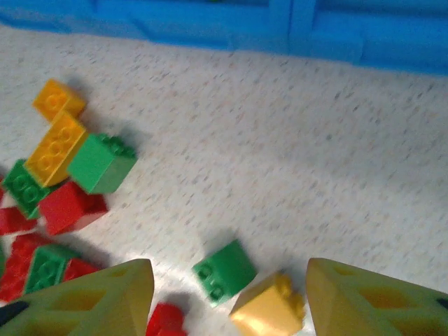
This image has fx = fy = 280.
Is the green brick at (101, 164) on the left or right of the gripper as seen in the photo? It's left for the green brick at (101, 164).
What forward distance along the gripper's axis separates the fingertips from the green lego at (227, 271)? 2.9 inches in the pointing direction.
Give the two-axis move, ignoring depth, that centers the gripper on the shallow blue plastic tray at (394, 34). 3.5 inches to the right and 2.9 inches up, then it's aligned.
How far must the jaws travel forward to reach the level of the green brick at (101, 164)? Close to 5.0 inches.
Estimate how much forward motion is left before the fingertips draw even with the shallow blue plastic tray. About 3.7 inches, forward only.
